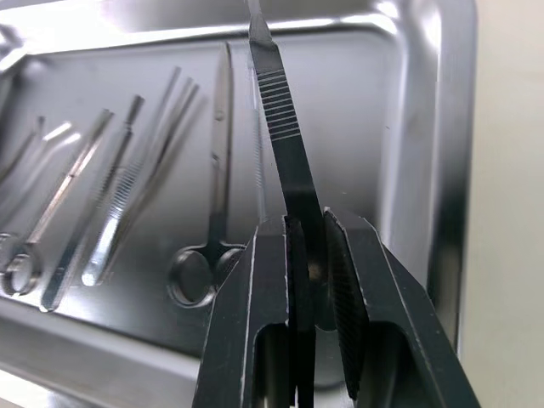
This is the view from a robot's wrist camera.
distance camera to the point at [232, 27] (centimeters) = 16
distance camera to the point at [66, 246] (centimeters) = 15
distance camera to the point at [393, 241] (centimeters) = 11
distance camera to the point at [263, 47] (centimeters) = 11
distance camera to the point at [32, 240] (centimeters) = 16
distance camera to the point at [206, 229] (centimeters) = 13
